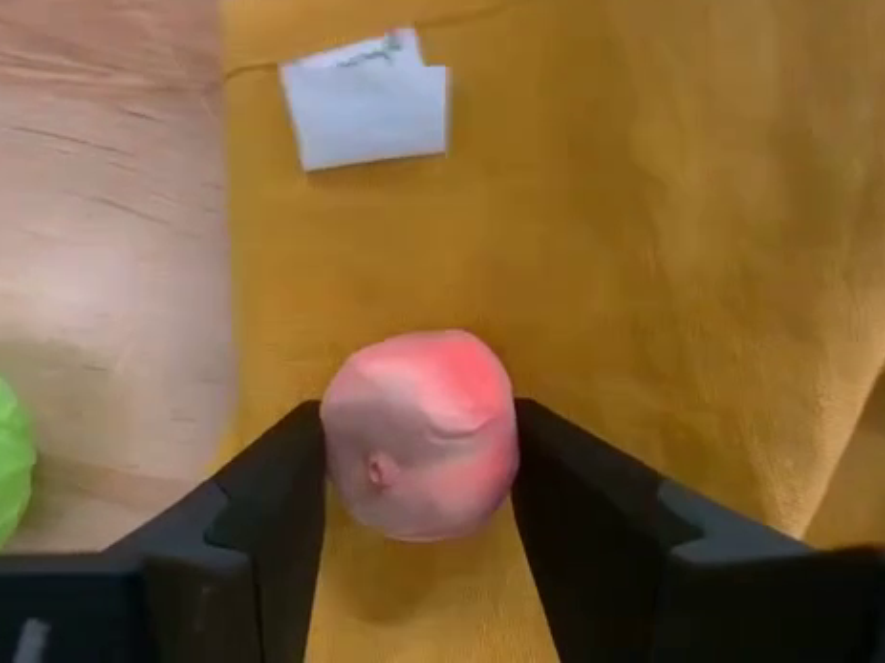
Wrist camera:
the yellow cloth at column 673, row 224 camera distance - 3.7 in
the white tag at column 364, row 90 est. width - 1.1 in
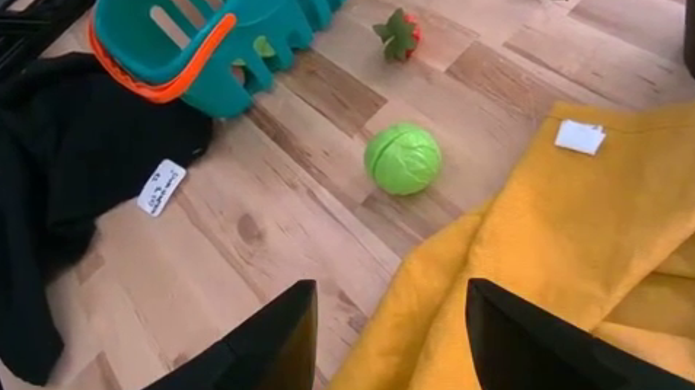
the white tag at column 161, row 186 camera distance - 16.9 in
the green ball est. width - 1.9 in
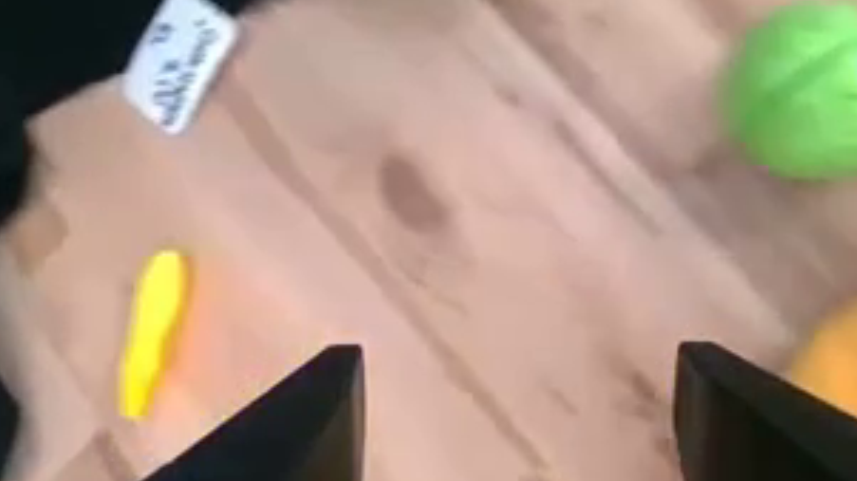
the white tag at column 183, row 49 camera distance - 14.0 in
